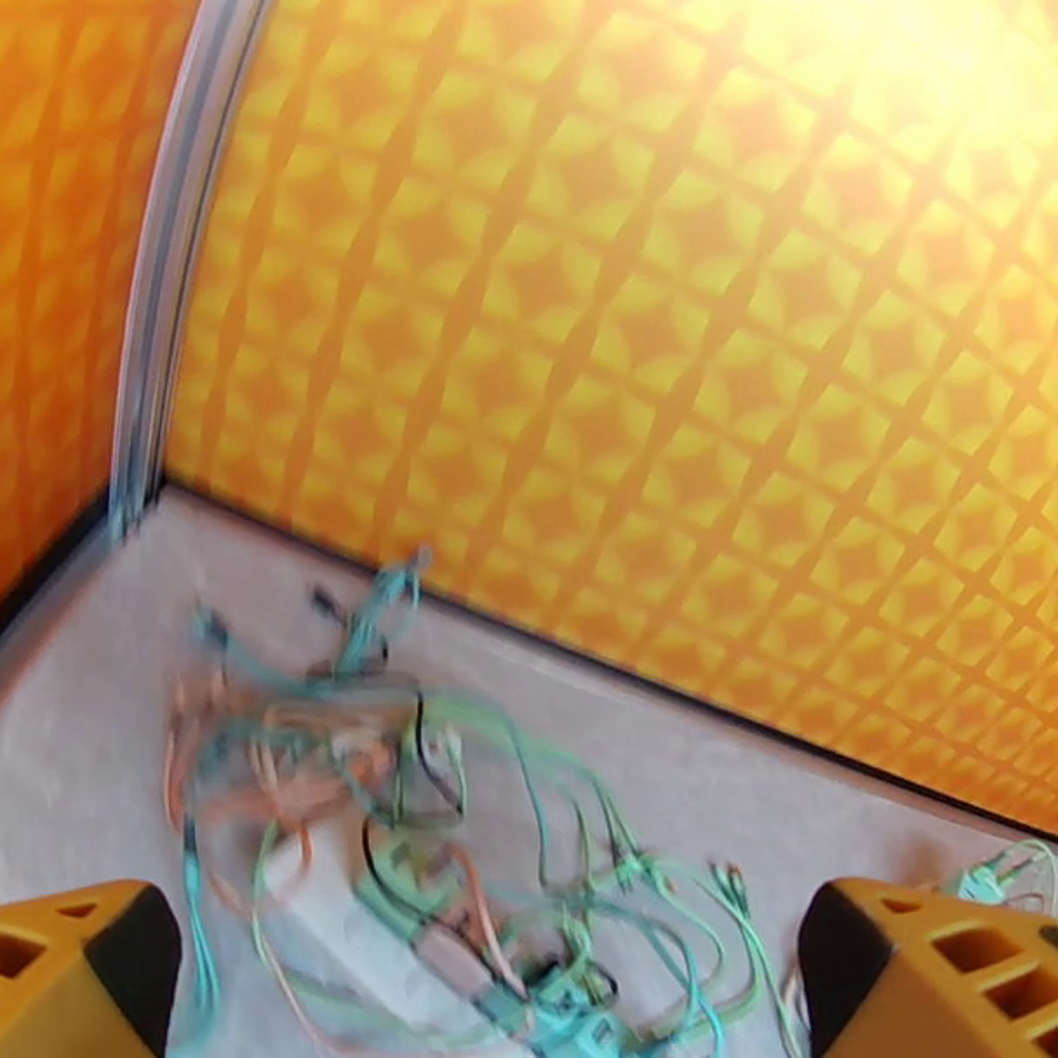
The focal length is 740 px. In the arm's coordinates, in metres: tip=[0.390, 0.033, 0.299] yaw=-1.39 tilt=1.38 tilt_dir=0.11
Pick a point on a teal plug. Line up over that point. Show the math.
Teal plug: pixel (561, 1006)
Spot straight below the gripper: below the image
Error right in the image ≈ 0.117 m
Error up in the image ≈ 0.052 m
Image right, in the arm's axes = (cos(yaw), sin(yaw)) = (cos(-1.39), sin(-1.39)) = (0.180, -0.984)
Image up, in the arm's axes = (-sin(yaw), cos(yaw)) = (0.984, 0.180)
Move = error right × image right + error up × image up = 0.117 × (0.180, -0.984) + 0.052 × (0.984, 0.180) = (0.072, -0.106) m
Target = tip + move = (0.390, 0.033) + (0.072, -0.106) = (0.462, -0.073) m
Distance to move = √(0.072² + (-0.106)²) = 0.128 m
Already lined up (within 0.02 m)? 0.128 ≥ 0.02, so no
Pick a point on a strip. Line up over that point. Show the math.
Strip: pixel (343, 895)
Spot straight below the gripper: below the image
Error right in the image ≈ 0.023 m
Error up in the image ≈ 0.114 m
Image right, in the arm's axes = (cos(yaw), sin(yaw)) = (cos(-1.39), sin(-1.39)) = (0.180, -0.984)
Image up, in the arm's axes = (-sin(yaw), cos(yaw)) = (0.984, 0.180)
Move = error right × image right + error up × image up = 0.023 × (0.180, -0.984) + 0.114 × (0.984, 0.180) = (0.116, -0.002) m
Target = tip + move = (0.390, 0.033) + (0.116, -0.002) = (0.506, 0.031) m
Distance to move = √(0.116² + (-0.002)²) = 0.116 m
Already lined up (within 0.02 m)? 0.116 ≥ 0.02, so no
